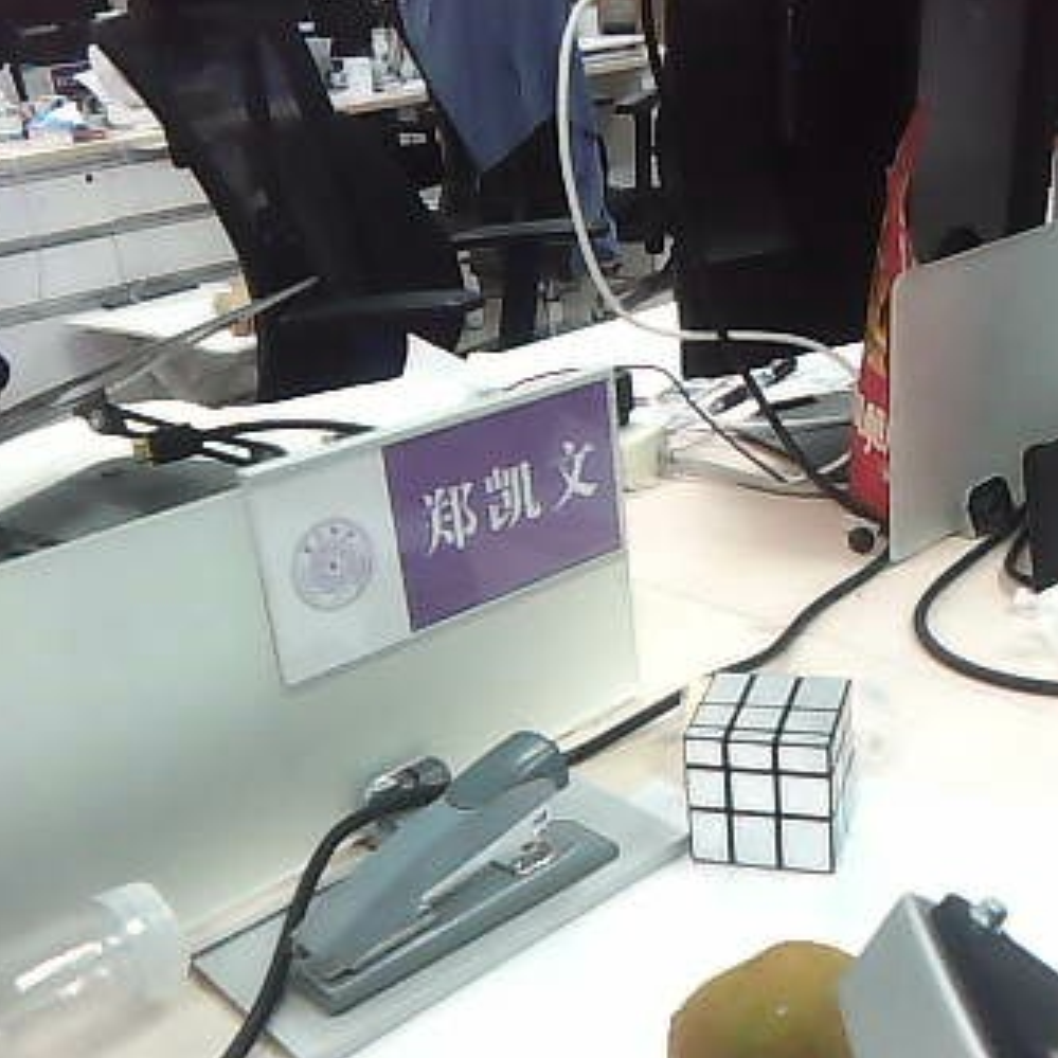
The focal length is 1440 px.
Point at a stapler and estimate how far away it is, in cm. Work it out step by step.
Location: (468, 862)
Edges: (297, 956), (548, 806)
Span in the image = sqrt((548 - 297)^2 + (956 - 806)^2) = 292 px
Actual span ≈ 10.9 cm
Distance from the camera = focal length * actual span / span in the image = 1440 * 10.9 / 292 = 53.8 cm
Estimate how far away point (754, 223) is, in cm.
91.5
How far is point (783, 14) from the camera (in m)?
0.85
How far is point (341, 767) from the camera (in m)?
0.59
